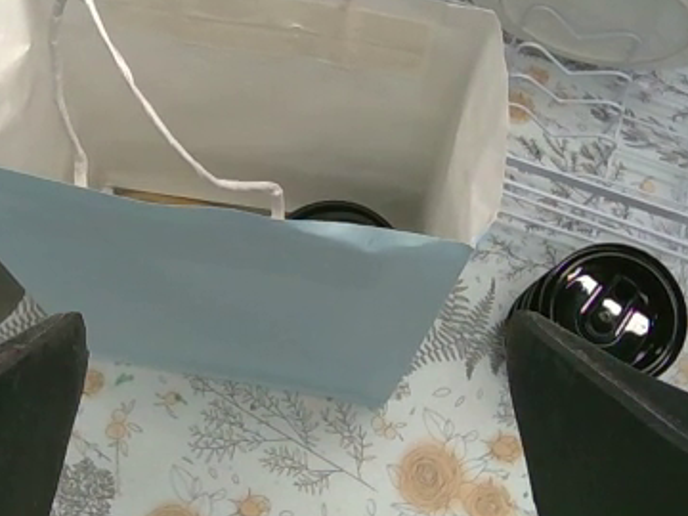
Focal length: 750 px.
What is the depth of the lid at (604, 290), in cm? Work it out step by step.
Physical size ≈ 8.5 cm
Edge pixels: (560, 265), (685, 336)
Size in the image = √((685 − 560)² + (336 − 265)²) = 144 px
Depth = focal length × physical size / size in the image = 750 × 8.5 / 144 = 44.3 cm
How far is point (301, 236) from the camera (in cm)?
27.6
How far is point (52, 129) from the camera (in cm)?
37.6
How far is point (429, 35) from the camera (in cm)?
32.9
